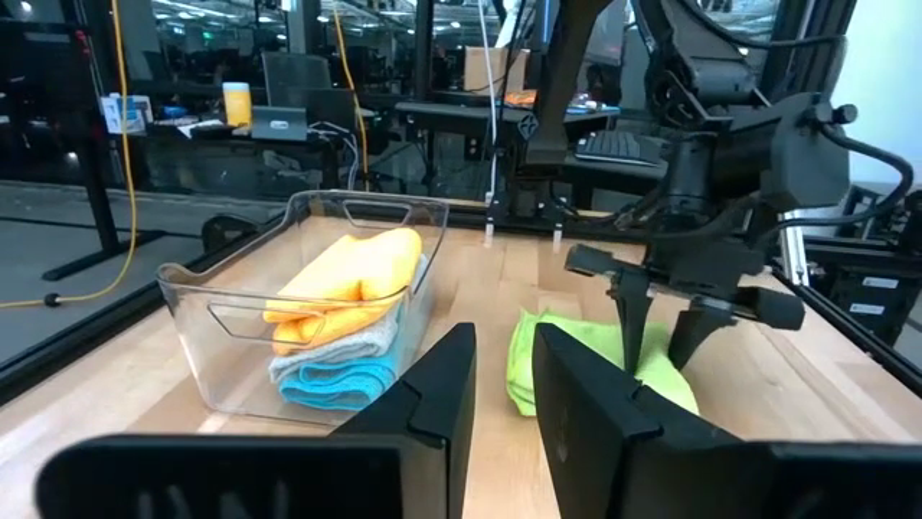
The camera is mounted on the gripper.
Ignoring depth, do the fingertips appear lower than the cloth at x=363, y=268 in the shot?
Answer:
yes
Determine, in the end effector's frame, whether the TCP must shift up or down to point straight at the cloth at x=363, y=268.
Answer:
down
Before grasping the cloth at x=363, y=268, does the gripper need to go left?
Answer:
yes
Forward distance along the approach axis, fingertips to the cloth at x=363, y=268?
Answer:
0.242 metres
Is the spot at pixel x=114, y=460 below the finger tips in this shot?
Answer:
yes
